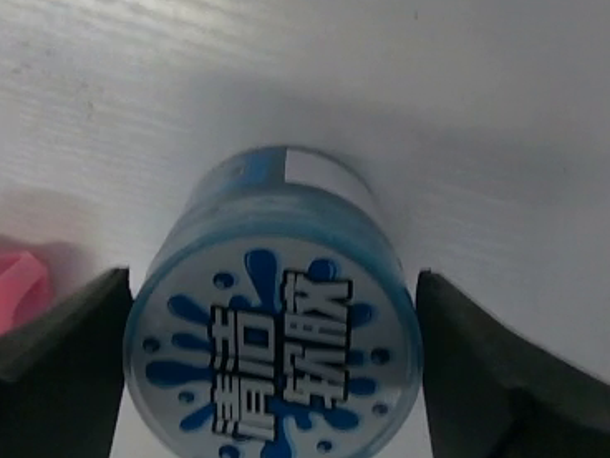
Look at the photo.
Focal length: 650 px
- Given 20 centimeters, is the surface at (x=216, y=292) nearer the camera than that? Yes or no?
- Yes.
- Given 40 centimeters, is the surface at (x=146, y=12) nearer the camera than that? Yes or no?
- Yes.
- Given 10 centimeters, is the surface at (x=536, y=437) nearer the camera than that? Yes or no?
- Yes.
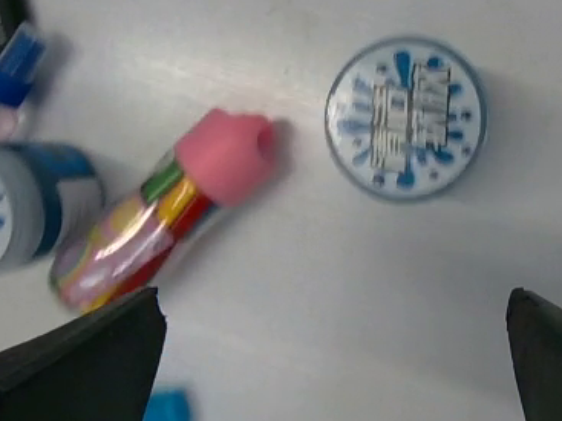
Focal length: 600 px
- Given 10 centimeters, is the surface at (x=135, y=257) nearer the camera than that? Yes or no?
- No.
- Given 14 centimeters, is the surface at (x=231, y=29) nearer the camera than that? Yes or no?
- No.
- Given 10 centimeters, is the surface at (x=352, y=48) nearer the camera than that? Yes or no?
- No.
